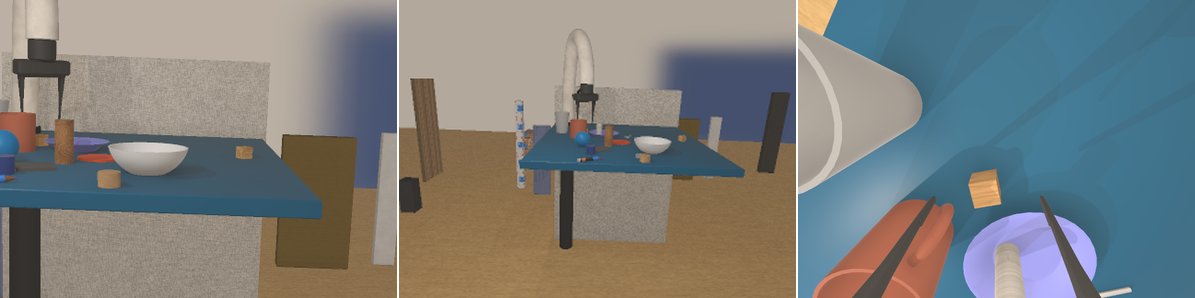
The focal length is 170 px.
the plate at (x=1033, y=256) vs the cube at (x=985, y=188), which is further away the plate
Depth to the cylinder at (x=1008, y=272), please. ~0.171 metres
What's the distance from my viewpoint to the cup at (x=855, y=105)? ~0.075 metres
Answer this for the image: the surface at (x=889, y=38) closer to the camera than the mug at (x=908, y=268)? no
